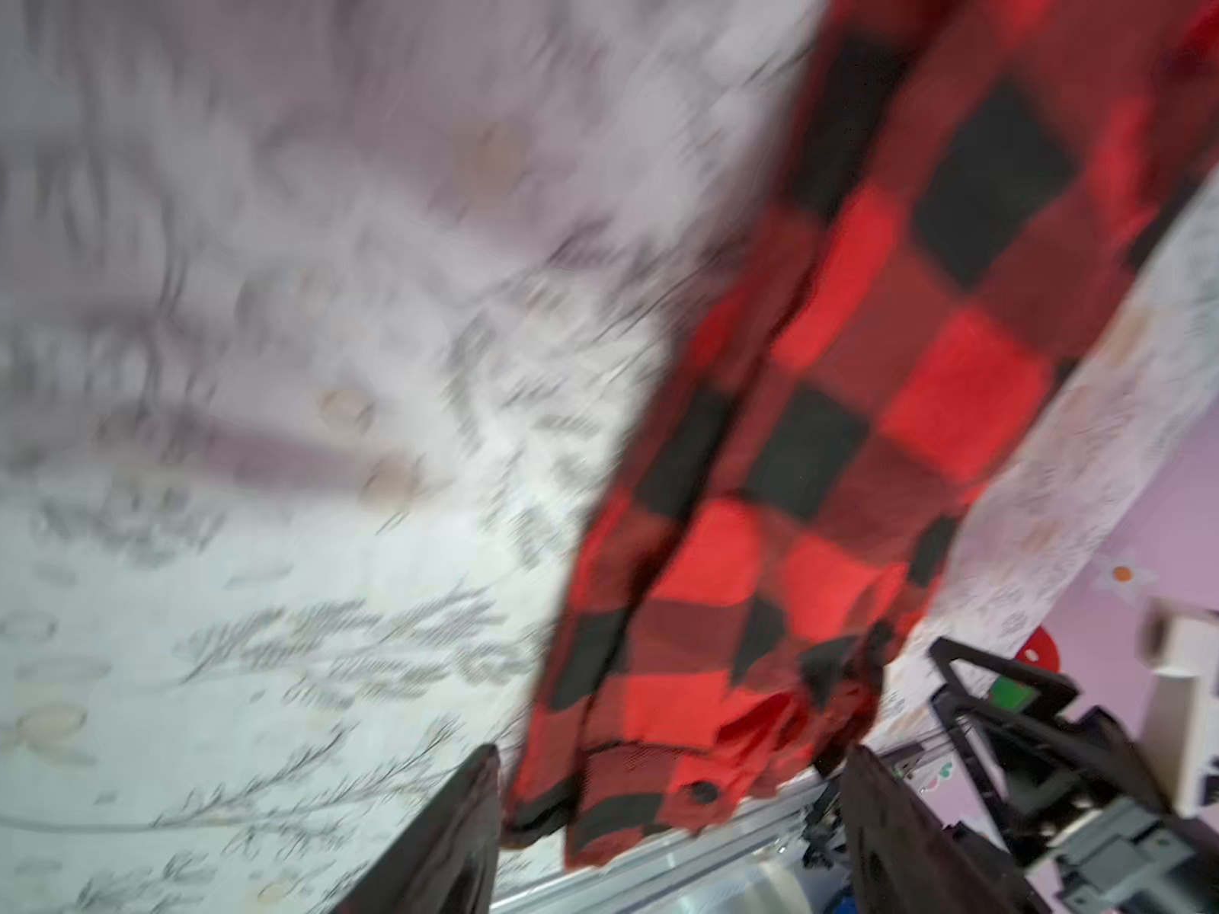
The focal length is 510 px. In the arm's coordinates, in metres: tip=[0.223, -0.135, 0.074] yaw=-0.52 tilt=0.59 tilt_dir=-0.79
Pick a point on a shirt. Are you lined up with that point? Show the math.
Shirt: pixel (1013, 135)
Where the gripper would land: (528, 528)
Offset right in the image ≈ 0.121 m
Offset up in the image ≈ 0.088 m
Image right, in the arm's axes = (cos(yaw), sin(yaw)) = (cos(-0.52), sin(-0.52)) = (0.868, -0.497)
Image up, in the arm's axes = (-sin(yaw), cos(yaw)) = (0.497, 0.868)
Move = offset right × image right + offset up × image up = 0.121 × (0.868, -0.497) + 0.088 × (0.497, 0.868) = (0.149, 0.016) m
Goal = tip + move = (0.223, -0.135) + (0.149, 0.016) = (0.372, -0.119) m
Distance to move = √(0.149² + 0.016²) = 0.150 m
Lined up (within 0.02 m)? 0.150 ≥ 0.02, so no
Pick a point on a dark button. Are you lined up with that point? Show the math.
Dark button: pixel (704, 791)
Where the gripper would land: (528, 528)
Offset right in the image ≈ 0.044 m
Offset up in the image ≈ -0.140 m
Image right, in the arm's axes = (cos(yaw), sin(yaw)) = (cos(-0.52), sin(-0.52)) = (0.868, -0.497)
Image up, in the arm's axes = (-sin(yaw), cos(yaw)) = (0.497, 0.868)
Move = offset right × image right + offset up × image up = 0.044 × (0.868, -0.497) + (-0.140) × (0.497, 0.868) = (-0.031, -0.143) m
Goal = tip + move = (0.223, -0.135) + (-0.031, -0.143) = (0.192, -0.278) m
Distance to move = √((-0.031)² + (-0.143)²) = 0.146 m
Lined up (within 0.02 m)? 0.146 ≥ 0.02, so no
